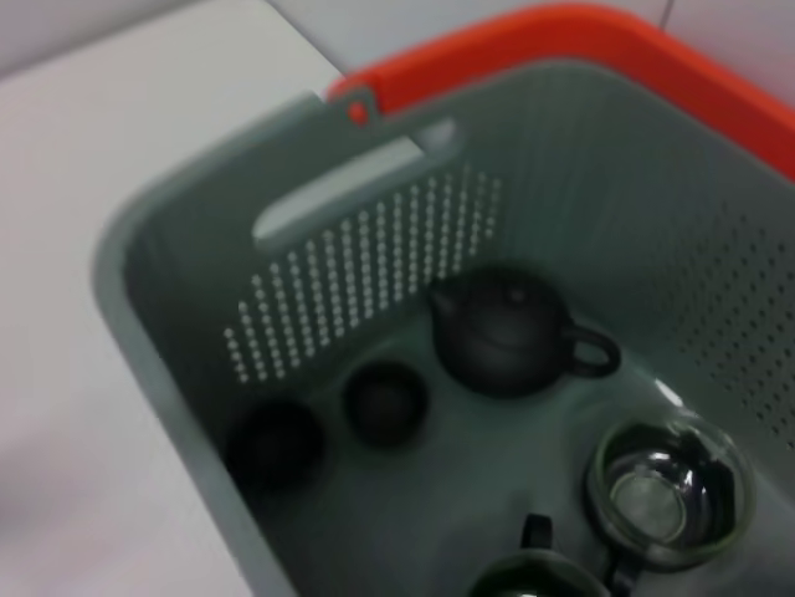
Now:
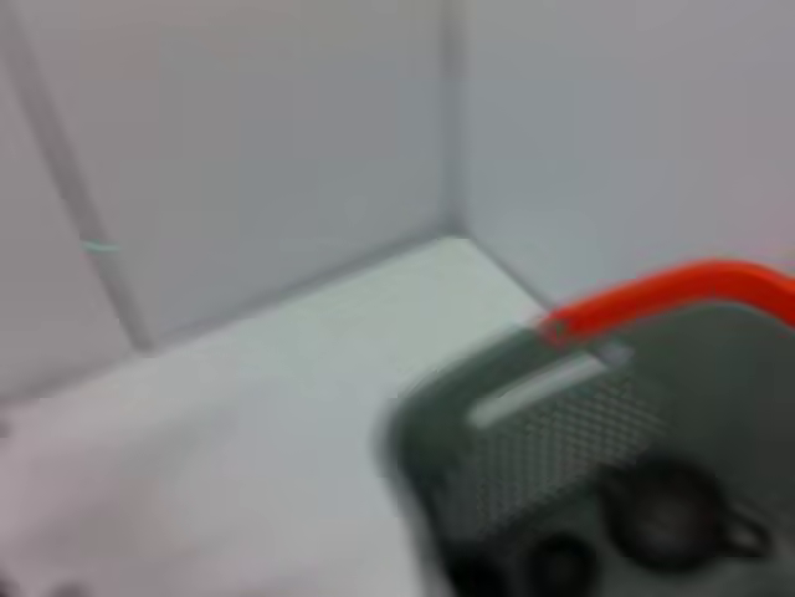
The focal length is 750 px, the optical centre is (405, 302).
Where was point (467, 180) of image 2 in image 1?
out of view
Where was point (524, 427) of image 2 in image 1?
[331, 237]
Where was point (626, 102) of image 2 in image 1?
out of view
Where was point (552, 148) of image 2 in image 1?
out of view
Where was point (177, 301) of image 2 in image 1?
out of view
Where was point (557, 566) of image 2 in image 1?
[377, 400]
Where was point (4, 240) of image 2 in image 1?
out of view
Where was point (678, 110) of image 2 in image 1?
out of view
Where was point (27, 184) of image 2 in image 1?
out of view
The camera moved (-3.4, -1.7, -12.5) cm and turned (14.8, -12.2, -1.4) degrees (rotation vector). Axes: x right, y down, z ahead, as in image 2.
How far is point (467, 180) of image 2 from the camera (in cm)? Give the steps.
Same point in image 1: out of view, so can't triangulate
Estimated depth ≈ 78.9 cm
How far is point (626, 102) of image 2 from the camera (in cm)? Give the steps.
Same point in image 1: out of view, so can't triangulate
Estimated depth ≈ 55.4 cm
